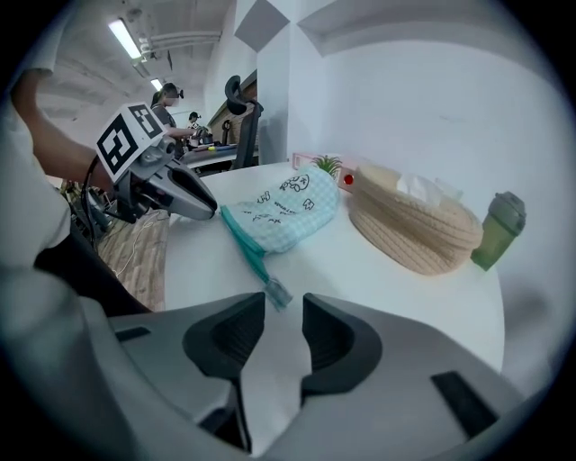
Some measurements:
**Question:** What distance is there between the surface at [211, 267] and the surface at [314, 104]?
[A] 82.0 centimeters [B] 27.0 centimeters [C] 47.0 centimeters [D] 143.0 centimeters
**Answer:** [A] 82.0 centimeters

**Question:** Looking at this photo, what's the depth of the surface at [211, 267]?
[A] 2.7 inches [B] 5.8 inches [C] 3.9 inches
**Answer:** [B] 5.8 inches

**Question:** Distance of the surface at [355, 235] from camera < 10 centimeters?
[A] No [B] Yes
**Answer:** [A] No

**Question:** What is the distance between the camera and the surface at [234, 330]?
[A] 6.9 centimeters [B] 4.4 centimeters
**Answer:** [A] 6.9 centimeters

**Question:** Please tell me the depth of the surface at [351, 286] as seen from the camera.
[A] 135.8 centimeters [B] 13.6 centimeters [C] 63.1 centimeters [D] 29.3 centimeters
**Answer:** [B] 13.6 centimeters

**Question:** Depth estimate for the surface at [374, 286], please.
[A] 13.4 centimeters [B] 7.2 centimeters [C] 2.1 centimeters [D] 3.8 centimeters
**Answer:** [A] 13.4 centimeters

